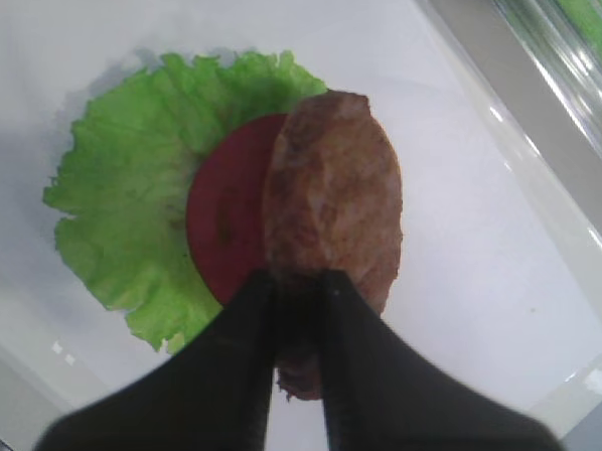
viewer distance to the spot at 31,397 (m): 0.21
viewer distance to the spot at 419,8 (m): 0.21
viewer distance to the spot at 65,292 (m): 0.21
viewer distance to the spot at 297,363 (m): 0.13
